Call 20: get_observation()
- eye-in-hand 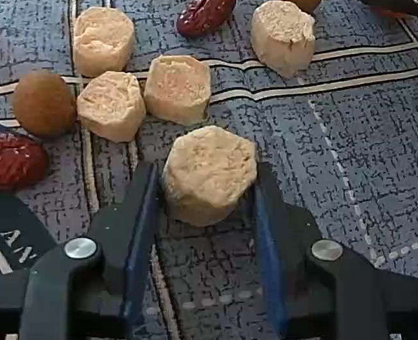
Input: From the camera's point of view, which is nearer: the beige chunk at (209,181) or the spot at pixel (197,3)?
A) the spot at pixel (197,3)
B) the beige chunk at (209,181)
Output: B) the beige chunk at (209,181)
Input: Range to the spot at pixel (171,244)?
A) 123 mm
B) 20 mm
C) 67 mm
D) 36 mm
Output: A) 123 mm
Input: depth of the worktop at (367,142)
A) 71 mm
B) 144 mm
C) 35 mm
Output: B) 144 mm
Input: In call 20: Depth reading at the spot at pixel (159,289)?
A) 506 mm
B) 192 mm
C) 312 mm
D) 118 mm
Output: D) 118 mm
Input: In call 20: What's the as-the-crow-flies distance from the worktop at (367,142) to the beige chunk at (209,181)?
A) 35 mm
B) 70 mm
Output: B) 70 mm
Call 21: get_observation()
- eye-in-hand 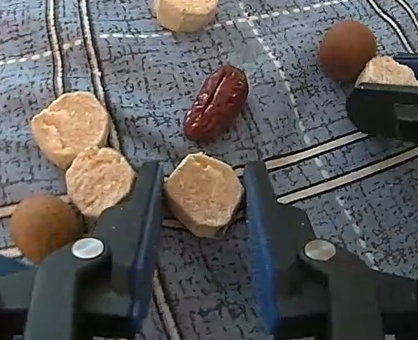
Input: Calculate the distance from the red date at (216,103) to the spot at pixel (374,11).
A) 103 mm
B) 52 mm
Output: A) 103 mm
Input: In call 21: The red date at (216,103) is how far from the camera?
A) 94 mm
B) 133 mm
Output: B) 133 mm
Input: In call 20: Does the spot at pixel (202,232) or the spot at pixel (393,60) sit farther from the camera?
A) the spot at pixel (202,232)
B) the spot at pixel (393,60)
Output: B) the spot at pixel (393,60)
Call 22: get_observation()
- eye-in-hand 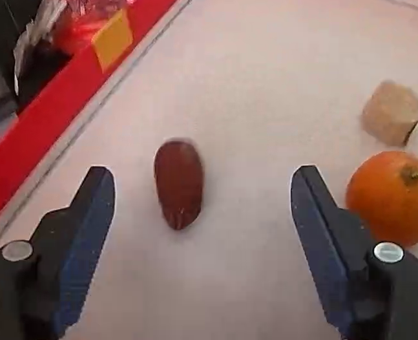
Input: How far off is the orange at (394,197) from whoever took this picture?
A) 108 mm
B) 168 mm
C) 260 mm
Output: A) 108 mm
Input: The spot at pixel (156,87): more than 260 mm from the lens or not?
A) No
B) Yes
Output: A) No
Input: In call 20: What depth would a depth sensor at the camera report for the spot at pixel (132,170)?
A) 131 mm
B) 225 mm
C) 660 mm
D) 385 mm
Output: A) 131 mm
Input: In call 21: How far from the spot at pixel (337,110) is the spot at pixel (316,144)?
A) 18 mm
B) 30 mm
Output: A) 18 mm
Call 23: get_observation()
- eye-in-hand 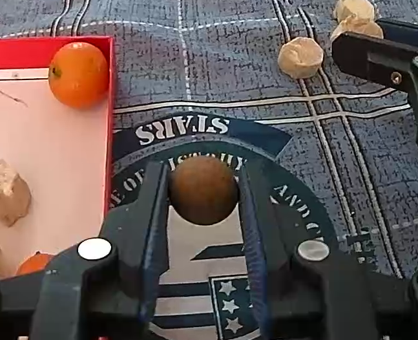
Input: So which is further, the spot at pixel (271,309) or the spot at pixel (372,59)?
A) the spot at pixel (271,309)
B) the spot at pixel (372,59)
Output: B) the spot at pixel (372,59)
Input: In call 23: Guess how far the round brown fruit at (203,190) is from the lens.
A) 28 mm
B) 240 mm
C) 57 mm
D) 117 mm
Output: D) 117 mm
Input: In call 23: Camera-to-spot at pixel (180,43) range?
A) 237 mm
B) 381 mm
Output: A) 237 mm
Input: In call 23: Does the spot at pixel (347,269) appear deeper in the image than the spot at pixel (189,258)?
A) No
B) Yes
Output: A) No
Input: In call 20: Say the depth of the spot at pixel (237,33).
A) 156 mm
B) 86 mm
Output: A) 156 mm
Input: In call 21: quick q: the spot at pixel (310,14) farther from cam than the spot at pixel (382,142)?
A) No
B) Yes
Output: B) Yes
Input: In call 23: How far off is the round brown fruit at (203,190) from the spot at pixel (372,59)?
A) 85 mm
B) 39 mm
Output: A) 85 mm
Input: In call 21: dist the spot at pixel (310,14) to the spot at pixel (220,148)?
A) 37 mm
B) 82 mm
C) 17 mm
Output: B) 82 mm
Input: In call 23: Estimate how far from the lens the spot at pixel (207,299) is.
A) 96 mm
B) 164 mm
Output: B) 164 mm
